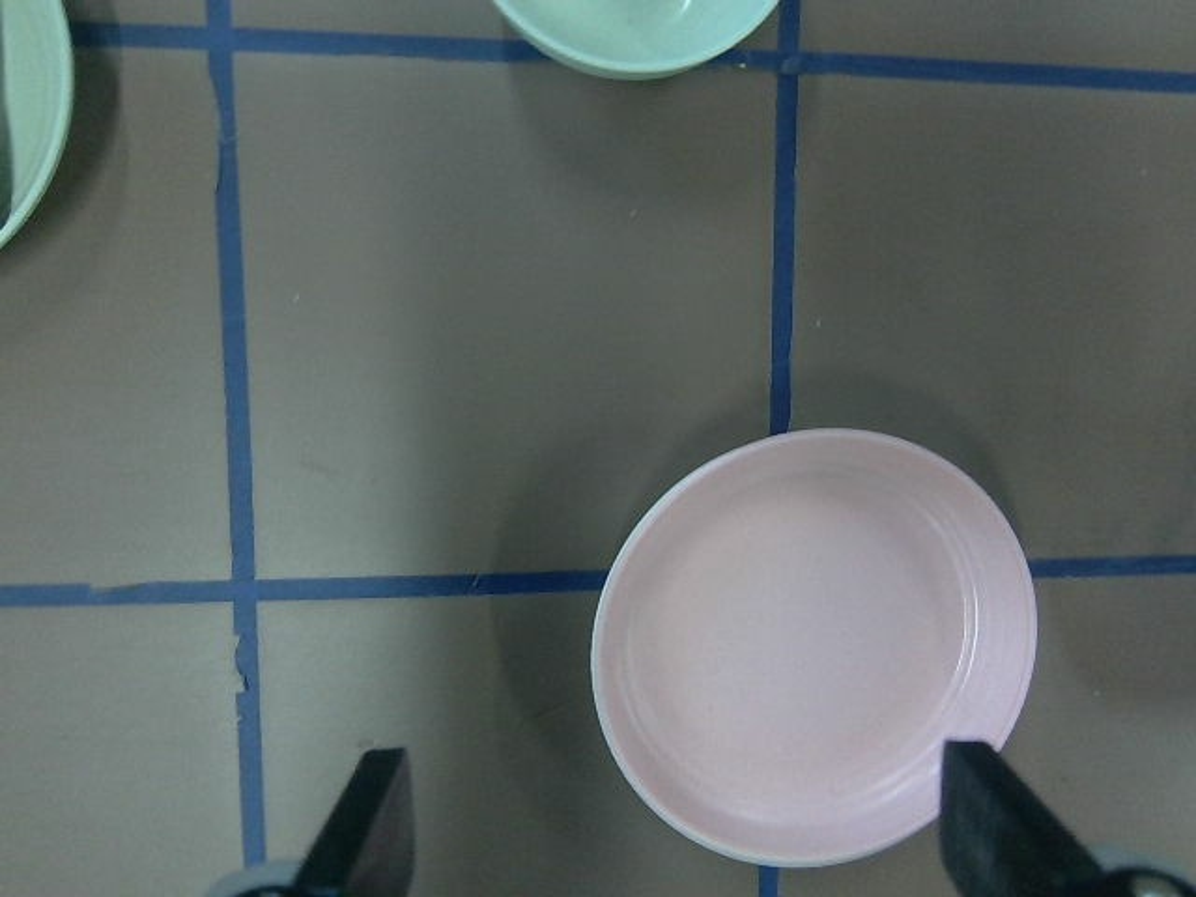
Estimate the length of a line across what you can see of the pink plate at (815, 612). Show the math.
Actual size ≈ 20.9 cm
Edges: (656, 810), (964, 476)
Size in pixels = √((964 - 656)² + (810 - 476)²) = 454 px
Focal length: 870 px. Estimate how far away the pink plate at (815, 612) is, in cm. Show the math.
Depth = focal length × actual size / size in pixels = 870 × 20.9 / 454 = 40.1 cm
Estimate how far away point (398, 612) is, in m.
0.41
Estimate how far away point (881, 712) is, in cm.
42.7
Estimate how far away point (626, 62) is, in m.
0.38
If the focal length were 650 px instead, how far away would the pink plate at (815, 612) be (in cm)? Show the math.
Depth = focal length × actual size / size in pixels = 650 × 20.9 / 454 = 29.9 cm
